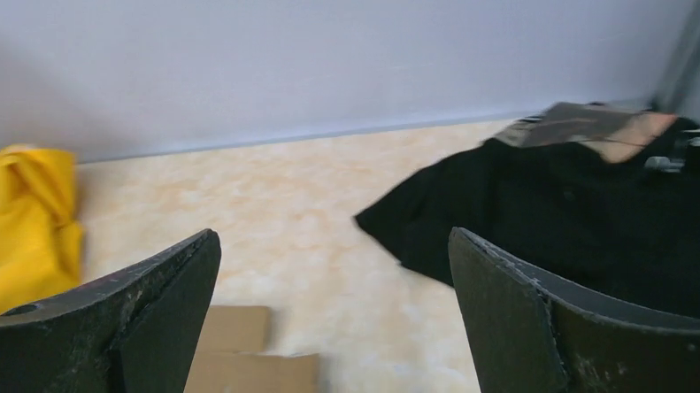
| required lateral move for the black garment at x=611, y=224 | right |
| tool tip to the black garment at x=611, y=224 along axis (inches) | 4.4 |
